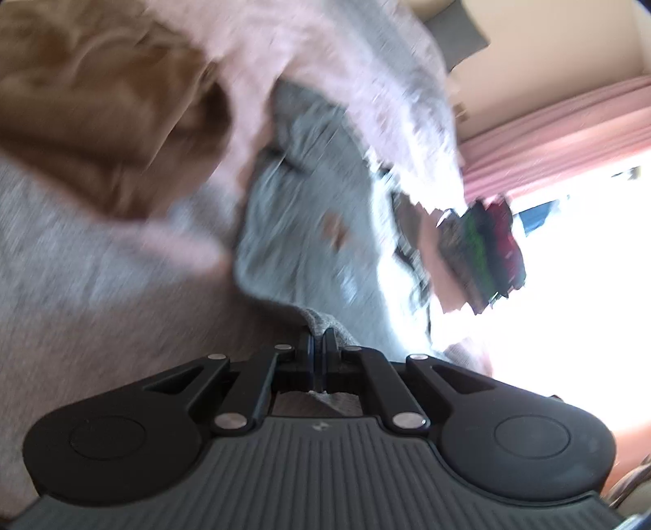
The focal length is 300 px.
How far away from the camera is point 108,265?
174 millimetres

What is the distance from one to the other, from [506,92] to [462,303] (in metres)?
1.930

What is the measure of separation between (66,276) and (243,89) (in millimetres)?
334

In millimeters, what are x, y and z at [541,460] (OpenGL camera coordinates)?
(43, -39, -39)

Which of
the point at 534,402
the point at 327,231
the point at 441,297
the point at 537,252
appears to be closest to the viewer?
the point at 534,402

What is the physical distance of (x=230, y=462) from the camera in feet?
0.153

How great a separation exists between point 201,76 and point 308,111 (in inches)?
9.68

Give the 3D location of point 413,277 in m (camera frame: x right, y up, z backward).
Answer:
(0.179, -0.026, -0.600)

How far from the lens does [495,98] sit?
180.0 cm

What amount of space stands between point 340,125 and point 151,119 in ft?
1.349

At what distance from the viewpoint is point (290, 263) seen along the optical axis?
0.318 metres

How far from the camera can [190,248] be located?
0.241 meters

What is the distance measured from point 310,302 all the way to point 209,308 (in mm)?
111

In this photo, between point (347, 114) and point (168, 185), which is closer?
point (168, 185)

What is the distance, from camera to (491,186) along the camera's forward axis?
1.787 metres

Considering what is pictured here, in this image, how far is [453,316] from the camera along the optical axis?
0.748 metres

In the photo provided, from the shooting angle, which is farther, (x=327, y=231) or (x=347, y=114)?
(x=347, y=114)

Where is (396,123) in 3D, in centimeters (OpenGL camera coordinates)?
(22.6, 44.0, -86.0)

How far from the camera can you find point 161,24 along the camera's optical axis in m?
0.253

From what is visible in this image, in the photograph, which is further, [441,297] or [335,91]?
[441,297]

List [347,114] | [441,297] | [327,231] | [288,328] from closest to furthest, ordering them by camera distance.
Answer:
[288,328] < [327,231] < [347,114] < [441,297]

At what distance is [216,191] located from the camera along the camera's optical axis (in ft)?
0.903

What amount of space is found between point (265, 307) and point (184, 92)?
0.679 feet
